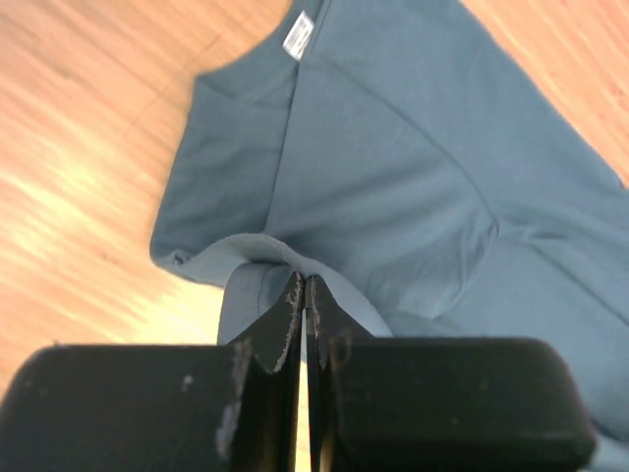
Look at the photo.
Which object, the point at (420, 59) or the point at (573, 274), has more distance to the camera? point at (573, 274)
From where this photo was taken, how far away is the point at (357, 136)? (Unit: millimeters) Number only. 299
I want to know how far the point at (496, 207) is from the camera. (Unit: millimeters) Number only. 343
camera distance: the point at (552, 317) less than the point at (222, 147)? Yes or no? No
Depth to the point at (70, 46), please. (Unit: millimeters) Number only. 251
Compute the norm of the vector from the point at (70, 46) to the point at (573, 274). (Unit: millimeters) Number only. 467
